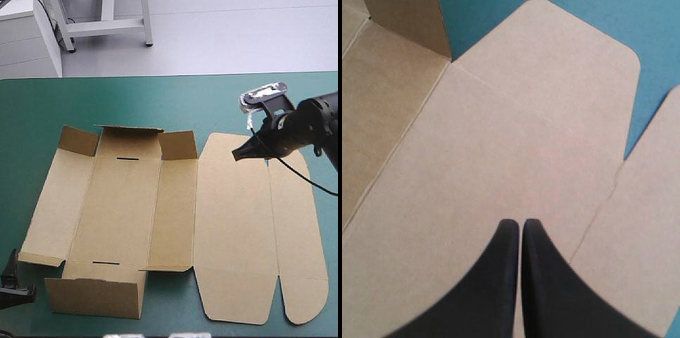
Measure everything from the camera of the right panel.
(1) distance camera point x=357, y=62
(in cm)
Solution: 32.4 cm
(2) Not the pixel distance, the real one: how far is point x=642, y=289 from the flat lid seen at x=503, y=134? (in cm)
Solution: 18.3 cm
(3) Check: the flat lid seen at x=503, y=134 nearer than 20 cm to camera?
Solution: No
